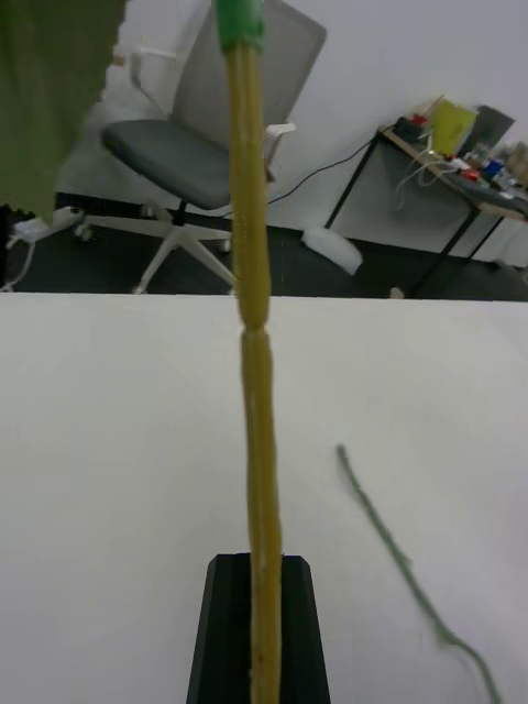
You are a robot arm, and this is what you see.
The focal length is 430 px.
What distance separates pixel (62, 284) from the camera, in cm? 146.7cm
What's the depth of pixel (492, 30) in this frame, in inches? 80.4in
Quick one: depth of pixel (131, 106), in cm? 159.0cm
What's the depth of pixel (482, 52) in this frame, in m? 2.104m
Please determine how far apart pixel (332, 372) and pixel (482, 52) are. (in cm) 242.3cm
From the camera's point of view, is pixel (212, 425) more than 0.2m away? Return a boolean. True
